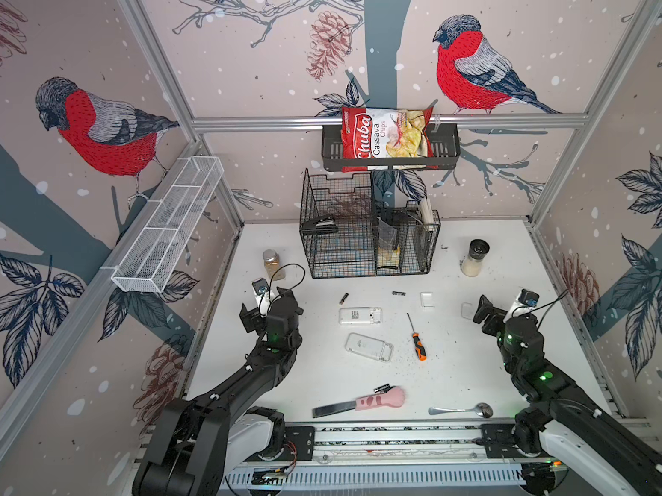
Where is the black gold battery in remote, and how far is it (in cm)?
(384, 388), 82.2 cm
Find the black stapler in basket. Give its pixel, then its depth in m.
(320, 225), 0.911 m
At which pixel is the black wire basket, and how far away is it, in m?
(341, 232), 0.887 m
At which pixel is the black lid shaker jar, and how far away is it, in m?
(478, 249), 0.992 m
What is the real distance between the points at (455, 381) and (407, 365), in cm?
13.6
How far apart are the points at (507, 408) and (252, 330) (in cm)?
68.8
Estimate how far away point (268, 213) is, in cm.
124.1
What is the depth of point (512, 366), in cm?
65.4
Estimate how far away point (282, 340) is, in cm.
66.9
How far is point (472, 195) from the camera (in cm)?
120.7
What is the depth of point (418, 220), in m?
0.96
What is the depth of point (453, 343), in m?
0.91
